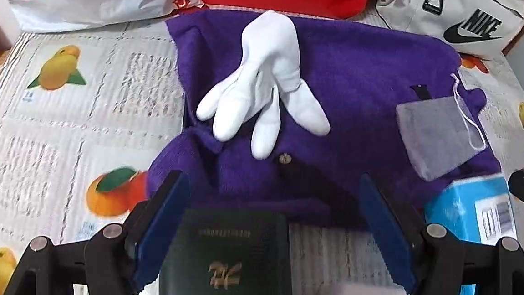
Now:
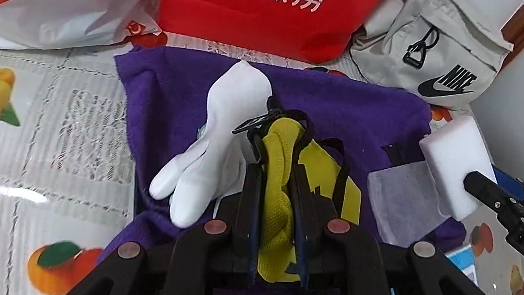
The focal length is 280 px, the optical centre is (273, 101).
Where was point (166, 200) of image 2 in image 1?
[210, 121]
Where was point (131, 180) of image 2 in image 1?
[182, 114]
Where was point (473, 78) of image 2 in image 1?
[498, 23]
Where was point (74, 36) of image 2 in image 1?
[130, 10]
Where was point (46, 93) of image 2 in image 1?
[108, 59]
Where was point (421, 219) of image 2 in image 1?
[453, 151]
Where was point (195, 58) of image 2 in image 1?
[233, 16]
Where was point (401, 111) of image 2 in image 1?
[427, 55]
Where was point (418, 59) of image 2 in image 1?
[436, 5]
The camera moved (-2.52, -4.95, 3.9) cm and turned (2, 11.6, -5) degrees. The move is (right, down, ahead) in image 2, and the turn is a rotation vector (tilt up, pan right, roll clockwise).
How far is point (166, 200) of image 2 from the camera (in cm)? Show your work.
In image 1: (210, 121)
Lens distortion: too large to triangulate
Depth by eye ≈ 17.1 cm
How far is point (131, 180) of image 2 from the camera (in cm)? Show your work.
In image 1: (182, 114)
Lens distortion: too large to triangulate
Depth by eye ≈ 19.2 cm
